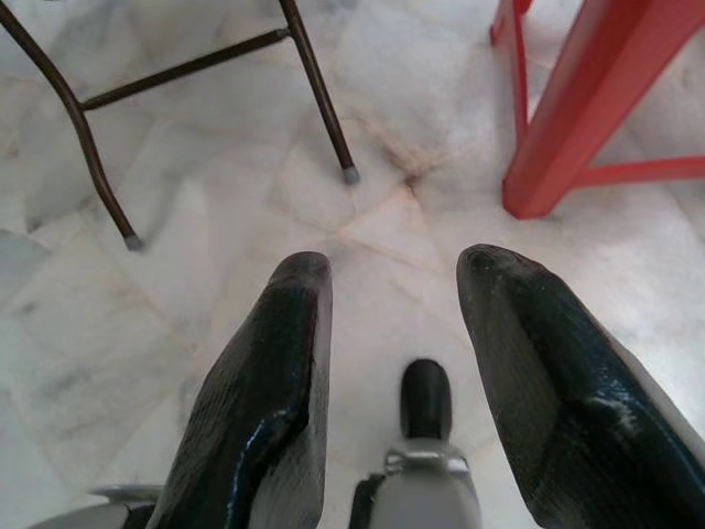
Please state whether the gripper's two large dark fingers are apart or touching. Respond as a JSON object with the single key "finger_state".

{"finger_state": "apart"}

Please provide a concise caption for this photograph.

Robot gripper above a marble-patterned floor near furniture legs

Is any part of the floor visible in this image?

Yes, a pale floor with a stone-like pattern is visible.

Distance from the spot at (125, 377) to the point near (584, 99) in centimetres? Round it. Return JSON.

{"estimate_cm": 79}

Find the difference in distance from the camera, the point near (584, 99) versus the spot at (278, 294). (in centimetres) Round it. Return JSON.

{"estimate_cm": 34}

